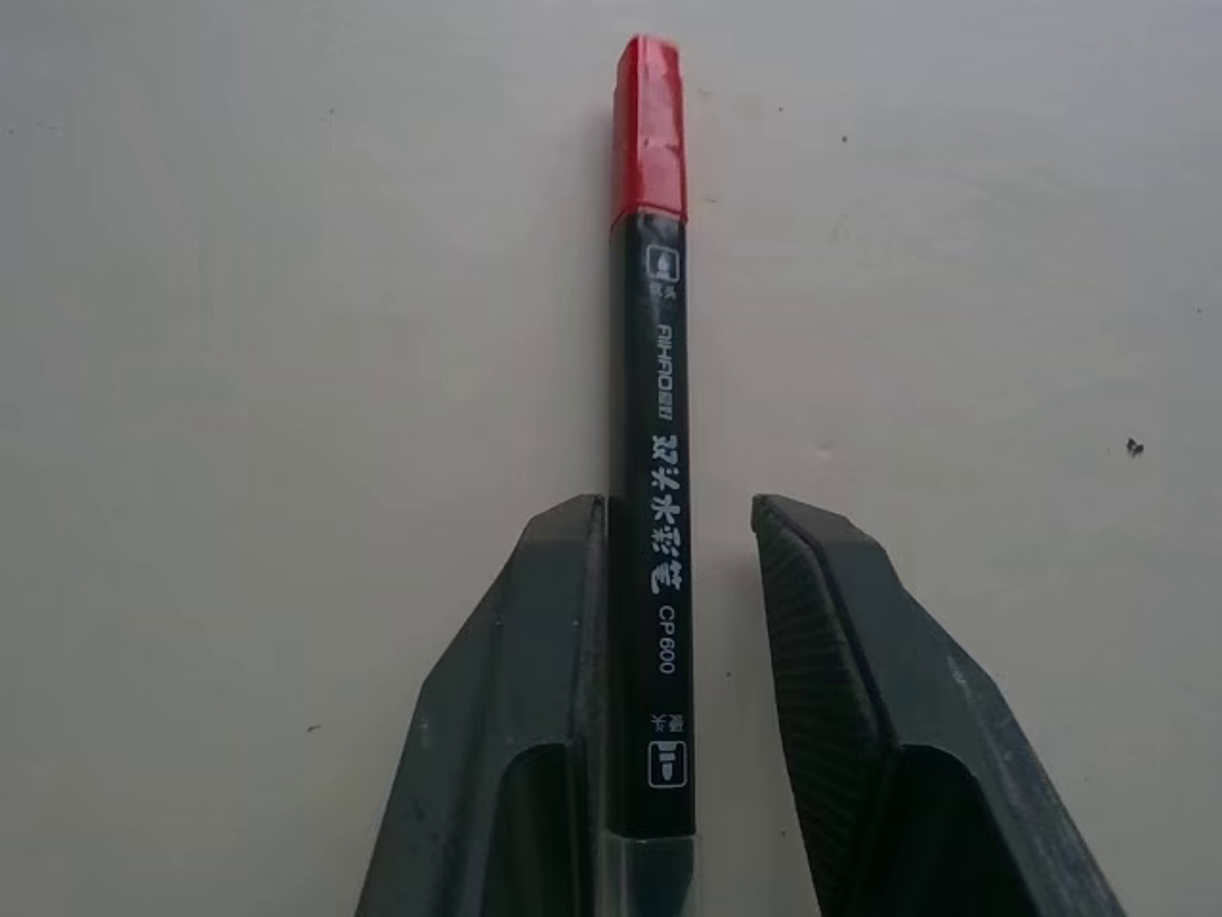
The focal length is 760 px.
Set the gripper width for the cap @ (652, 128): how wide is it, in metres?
0.010 m
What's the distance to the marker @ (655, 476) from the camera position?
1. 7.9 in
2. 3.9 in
2
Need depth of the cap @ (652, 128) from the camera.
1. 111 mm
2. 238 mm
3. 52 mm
1
